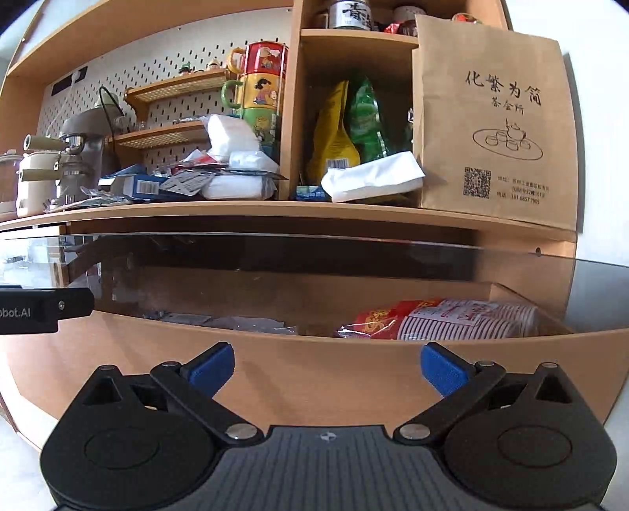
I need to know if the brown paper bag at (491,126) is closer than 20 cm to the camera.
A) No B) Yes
A

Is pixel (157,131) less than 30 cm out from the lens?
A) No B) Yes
A

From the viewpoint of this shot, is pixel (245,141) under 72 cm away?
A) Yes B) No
A

